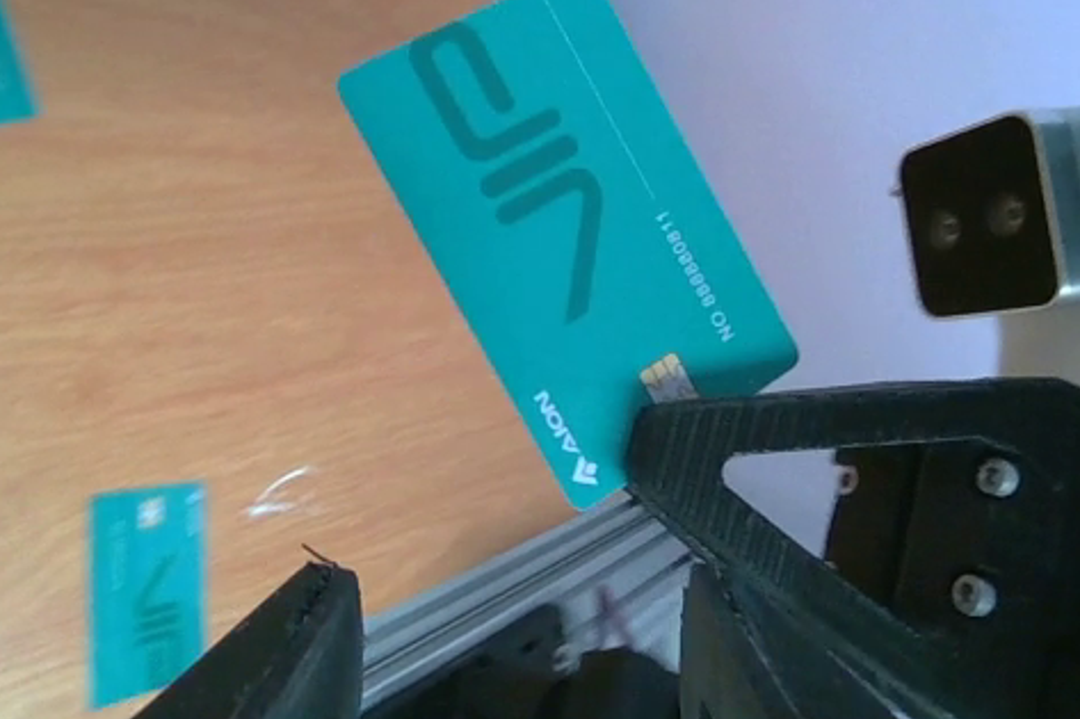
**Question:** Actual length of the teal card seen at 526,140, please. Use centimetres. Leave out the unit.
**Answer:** 7.5

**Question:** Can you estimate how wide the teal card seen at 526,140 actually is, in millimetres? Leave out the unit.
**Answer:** 49

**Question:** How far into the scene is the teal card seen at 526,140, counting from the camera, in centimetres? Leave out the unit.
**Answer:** 15.4

